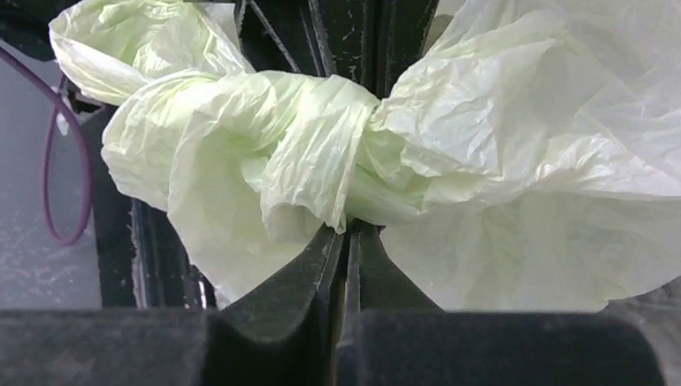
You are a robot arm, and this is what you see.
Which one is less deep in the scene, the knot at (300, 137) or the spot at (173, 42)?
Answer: the knot at (300, 137)
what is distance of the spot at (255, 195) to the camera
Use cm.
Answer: 13.1 cm
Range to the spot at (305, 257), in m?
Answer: 0.109 m
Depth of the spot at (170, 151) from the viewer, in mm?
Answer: 127 mm
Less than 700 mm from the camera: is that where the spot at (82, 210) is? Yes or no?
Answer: yes
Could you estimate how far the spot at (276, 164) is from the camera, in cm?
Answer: 11.5 cm
